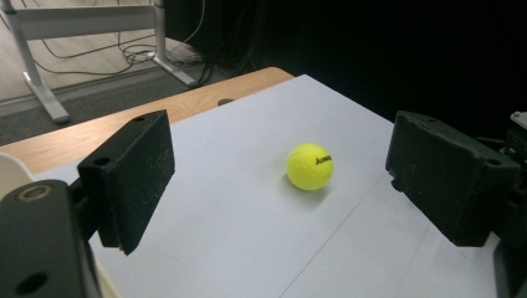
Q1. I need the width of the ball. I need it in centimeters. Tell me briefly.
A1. Close to 6.6 centimetres.

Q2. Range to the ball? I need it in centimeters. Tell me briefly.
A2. Estimated at 35.4 centimetres.

